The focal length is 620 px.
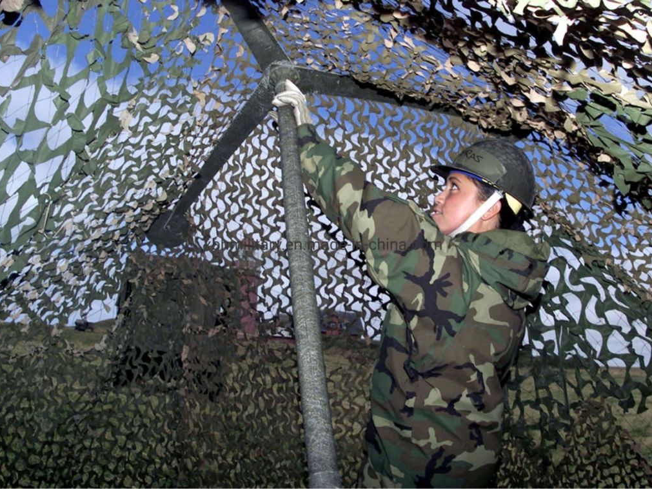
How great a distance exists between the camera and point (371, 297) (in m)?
2.90

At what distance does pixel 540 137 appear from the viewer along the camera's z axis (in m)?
2.58

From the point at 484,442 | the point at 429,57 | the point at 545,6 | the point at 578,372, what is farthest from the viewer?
the point at 578,372

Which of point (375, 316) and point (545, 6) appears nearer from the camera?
point (545, 6)

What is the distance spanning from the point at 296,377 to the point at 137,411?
0.84 m

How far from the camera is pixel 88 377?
3.07 metres

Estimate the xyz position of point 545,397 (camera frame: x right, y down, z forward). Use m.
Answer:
(0.96, 0.67, 2.73)

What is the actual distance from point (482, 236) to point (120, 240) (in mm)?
2055

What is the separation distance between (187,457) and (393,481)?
1574mm

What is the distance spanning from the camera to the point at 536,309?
2.71m

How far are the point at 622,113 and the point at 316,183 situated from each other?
831 millimetres

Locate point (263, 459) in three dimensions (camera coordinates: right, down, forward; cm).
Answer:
(-28, 97, 283)

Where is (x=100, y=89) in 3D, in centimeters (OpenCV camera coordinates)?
(-67, -46, 185)

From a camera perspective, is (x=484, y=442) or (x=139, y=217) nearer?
(x=484, y=442)

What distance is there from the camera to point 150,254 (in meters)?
3.19

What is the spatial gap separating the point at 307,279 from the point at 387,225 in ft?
1.07

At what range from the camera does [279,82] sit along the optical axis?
2271 millimetres

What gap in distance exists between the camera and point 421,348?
5.25 feet

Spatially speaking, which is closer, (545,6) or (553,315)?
(545,6)

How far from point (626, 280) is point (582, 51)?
140 centimetres

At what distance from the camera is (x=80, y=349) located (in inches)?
121

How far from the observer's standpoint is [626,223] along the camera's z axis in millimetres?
2558

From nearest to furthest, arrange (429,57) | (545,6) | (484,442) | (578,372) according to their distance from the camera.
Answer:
(545,6) < (484,442) < (429,57) < (578,372)
